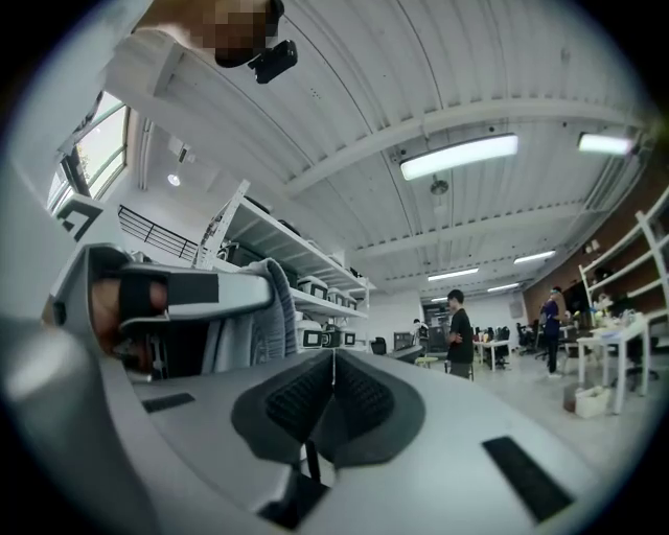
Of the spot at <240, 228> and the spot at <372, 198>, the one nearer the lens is the spot at <240, 228>.
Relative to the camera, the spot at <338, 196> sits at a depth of 2.11 meters.
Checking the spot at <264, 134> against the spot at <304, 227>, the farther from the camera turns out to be the spot at <304, 227>.
